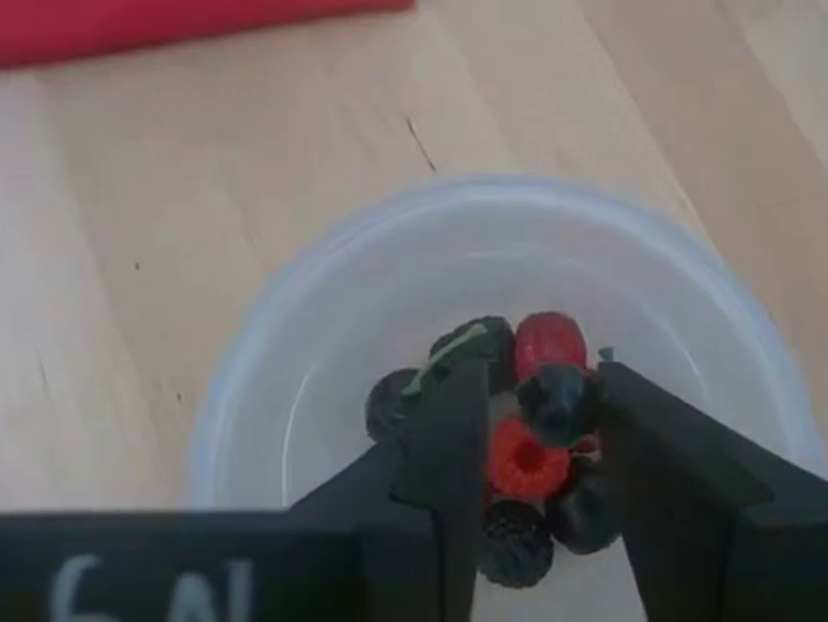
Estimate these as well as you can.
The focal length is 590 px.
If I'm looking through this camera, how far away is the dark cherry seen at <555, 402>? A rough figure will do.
4 inches
